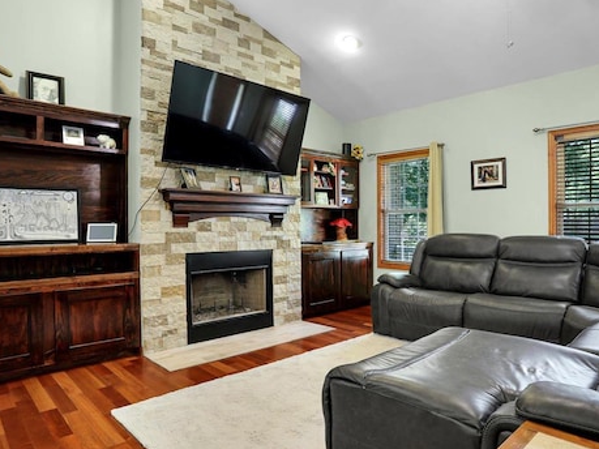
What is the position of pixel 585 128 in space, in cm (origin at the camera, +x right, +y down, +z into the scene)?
(283, -95, 389)

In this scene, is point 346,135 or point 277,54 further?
point 346,135

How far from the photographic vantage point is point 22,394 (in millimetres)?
3000

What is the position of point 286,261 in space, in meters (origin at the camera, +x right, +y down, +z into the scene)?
(-0.13, 0.42, 4.77)

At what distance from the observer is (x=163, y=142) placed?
385 centimetres

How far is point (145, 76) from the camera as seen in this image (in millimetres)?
3851

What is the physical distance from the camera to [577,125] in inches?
154

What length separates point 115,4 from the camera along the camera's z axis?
4206 millimetres

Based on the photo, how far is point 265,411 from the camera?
2532 mm

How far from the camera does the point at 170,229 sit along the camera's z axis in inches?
156

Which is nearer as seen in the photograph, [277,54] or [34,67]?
[34,67]

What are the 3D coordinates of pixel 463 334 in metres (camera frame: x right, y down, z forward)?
(0.93, 0.62, 2.28)

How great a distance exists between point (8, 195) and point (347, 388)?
3.29m

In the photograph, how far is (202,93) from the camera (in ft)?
12.7

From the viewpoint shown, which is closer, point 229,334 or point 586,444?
point 586,444

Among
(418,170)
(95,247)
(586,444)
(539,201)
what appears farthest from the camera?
(418,170)

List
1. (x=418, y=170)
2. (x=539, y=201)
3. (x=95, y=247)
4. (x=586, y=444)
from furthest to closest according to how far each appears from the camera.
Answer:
(x=418, y=170) → (x=539, y=201) → (x=95, y=247) → (x=586, y=444)

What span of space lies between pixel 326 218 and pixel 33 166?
344 cm

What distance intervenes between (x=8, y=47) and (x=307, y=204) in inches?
127

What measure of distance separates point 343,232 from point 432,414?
4313 mm

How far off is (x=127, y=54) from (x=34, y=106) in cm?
97

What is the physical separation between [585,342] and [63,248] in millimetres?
3641

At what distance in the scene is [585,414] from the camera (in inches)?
40.6
